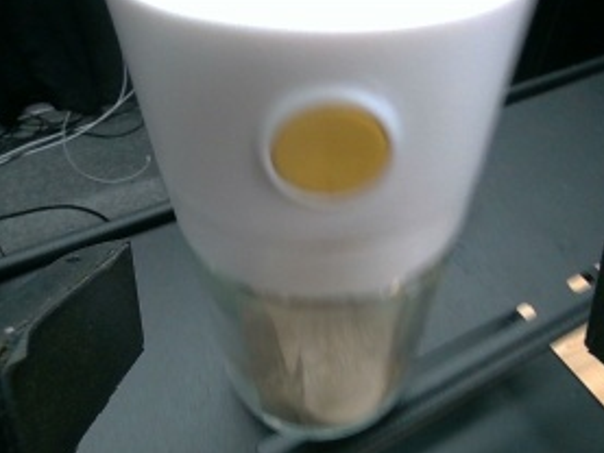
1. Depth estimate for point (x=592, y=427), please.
about 41.6 cm
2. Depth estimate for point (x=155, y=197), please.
about 172.6 cm
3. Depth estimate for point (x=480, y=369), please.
about 16.7 cm
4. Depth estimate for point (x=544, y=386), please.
about 44.3 cm
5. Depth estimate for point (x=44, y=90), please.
about 198.8 cm
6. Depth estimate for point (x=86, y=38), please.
about 189.6 cm
